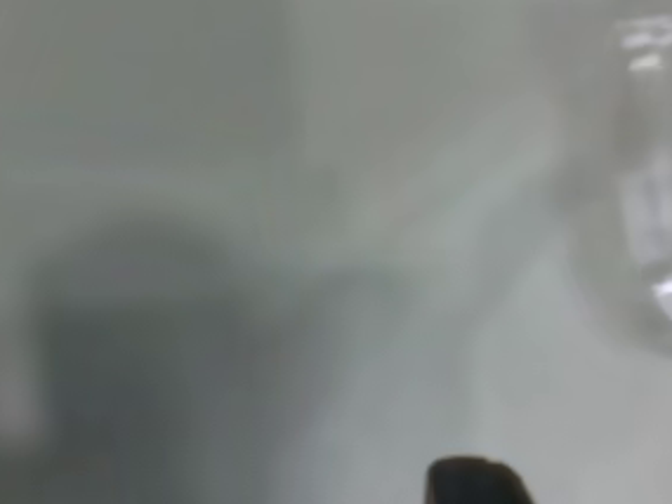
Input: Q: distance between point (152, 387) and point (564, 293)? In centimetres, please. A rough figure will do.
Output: 8 centimetres
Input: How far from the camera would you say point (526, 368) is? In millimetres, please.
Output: 175 millimetres
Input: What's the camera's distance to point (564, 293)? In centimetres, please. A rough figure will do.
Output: 18 centimetres
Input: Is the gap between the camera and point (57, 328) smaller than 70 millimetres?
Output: No
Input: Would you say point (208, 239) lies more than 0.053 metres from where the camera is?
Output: Yes
